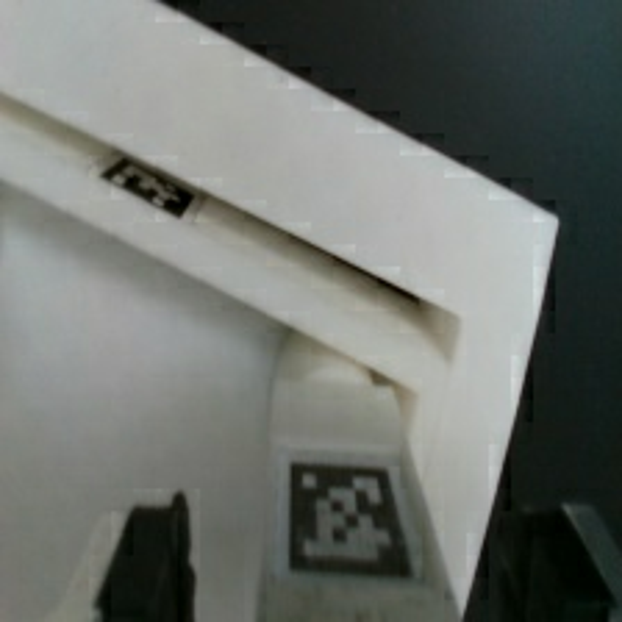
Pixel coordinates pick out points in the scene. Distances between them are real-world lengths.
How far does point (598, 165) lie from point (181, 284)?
0.132 metres

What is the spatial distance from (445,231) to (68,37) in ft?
0.301

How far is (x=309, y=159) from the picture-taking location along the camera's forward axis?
0.343 feet

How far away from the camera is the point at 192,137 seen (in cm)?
10.3

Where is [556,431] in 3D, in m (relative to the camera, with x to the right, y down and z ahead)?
(0.084, 0.024, 0.153)

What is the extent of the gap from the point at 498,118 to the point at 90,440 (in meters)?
0.139

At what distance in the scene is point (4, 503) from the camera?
0.142 m

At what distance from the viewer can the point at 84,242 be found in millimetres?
130

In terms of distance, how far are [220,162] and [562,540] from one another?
3.25 inches

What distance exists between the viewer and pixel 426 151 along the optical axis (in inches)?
4.18

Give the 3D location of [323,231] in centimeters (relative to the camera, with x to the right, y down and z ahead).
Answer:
(0.2, -1.0, 10.8)

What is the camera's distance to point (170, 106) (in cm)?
10.2

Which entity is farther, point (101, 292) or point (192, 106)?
point (101, 292)

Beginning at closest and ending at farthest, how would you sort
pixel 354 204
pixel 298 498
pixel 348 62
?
1. pixel 298 498
2. pixel 354 204
3. pixel 348 62

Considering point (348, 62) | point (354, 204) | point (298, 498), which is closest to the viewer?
point (298, 498)

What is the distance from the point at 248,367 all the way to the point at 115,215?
0.053 metres

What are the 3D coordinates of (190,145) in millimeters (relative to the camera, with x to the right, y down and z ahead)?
(-29, -21, 103)

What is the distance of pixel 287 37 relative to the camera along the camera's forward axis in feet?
0.411

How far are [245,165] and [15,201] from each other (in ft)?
0.239

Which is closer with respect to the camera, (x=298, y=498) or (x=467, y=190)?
(x=298, y=498)

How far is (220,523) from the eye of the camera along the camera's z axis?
14.8 centimetres

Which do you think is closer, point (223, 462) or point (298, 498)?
point (298, 498)

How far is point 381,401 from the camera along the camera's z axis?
0.339ft
